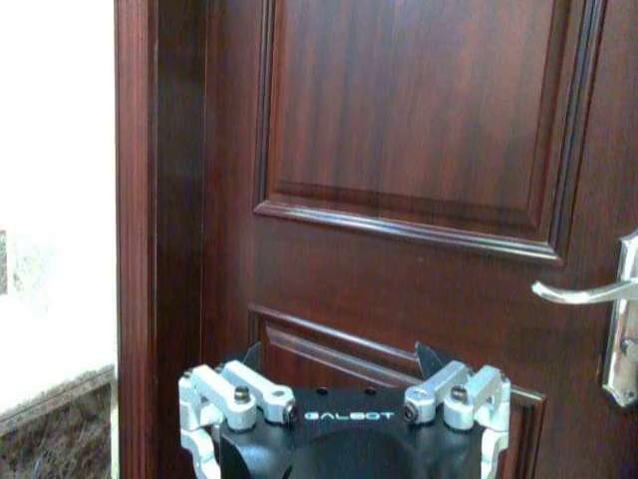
How far off is point <156, 369> from whoever took this picture? Answer in a sentence. The camera depth at point <156, 369> is 56.6cm.
What's the z-distance of the wall strip @ <56, 180> from the camera? Answer in a sentence. The camera sees the wall strip @ <56, 180> at a depth of 65.2cm.
Work out how far point <489, 88> is from the camera's viewpoint. Answer in a sentence. The distance from the camera to point <489, 88> comes out to 40.9cm.
Answer this for the image: point <535, 408> closer to the camera than the door handle @ <588, 294>? (Y/N) N
What's the camera's distance to point <332, 233>? Answer in a sentence. From the lens, point <332, 233> is about 51.3cm away.
Roughly how far is point <156, 369> from the wall strip @ <56, 180> in the actual scene? Answer in a sentence. Measured in 3D, the distance from point <156, 369> to the wall strip @ <56, 180> is 37.1cm.
Tell me if point <150, 192> is farther away than point <504, 283>. (Y/N) Y
